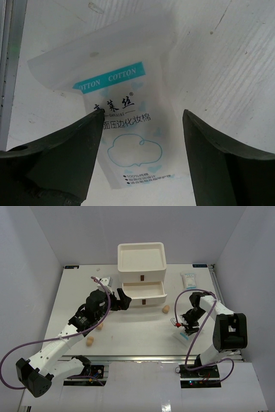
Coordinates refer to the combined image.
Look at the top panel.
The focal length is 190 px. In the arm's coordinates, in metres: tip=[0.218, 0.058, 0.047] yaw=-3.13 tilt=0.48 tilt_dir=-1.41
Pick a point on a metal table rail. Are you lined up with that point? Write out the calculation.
Metal table rail: at (5, 46)
Spot straight below the gripper: (142, 113)
Error right in the image ≈ -0.139 m
Error up in the image ≈ 0.042 m
Image right, in the arm's axes = (cos(yaw), sin(yaw)) = (cos(-3.13), sin(-3.13)) = (-1.000, -0.012)
Image up, in the arm's axes = (-sin(yaw), cos(yaw)) = (0.012, -1.000)
Move = error right × image right + error up × image up = -0.139 × (-1.000, -0.012) + 0.042 × (0.012, -1.000) = (0.140, -0.040) m
New position = tip + move = (0.218, 0.058) + (0.140, -0.040) = (0.358, 0.018) m
Length of the move = √(0.140² + (-0.040)²) = 0.146 m
Lined up (within 0.02 m)? 0.146 ≥ 0.02, so no
